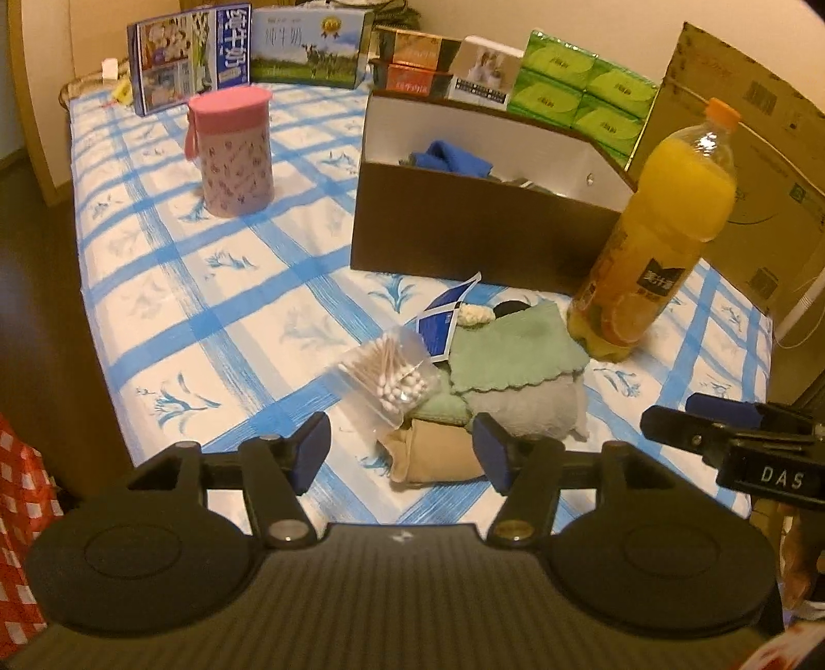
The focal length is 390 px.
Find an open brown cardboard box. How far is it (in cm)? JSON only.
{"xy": [485, 243], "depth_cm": 34.9}
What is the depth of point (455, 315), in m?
0.304
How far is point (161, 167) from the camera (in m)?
0.455
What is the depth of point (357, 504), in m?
0.232
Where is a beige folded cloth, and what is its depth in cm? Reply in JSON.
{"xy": [433, 454], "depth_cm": 24.4}
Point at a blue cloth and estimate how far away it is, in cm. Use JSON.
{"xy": [454, 157], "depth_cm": 43.8}
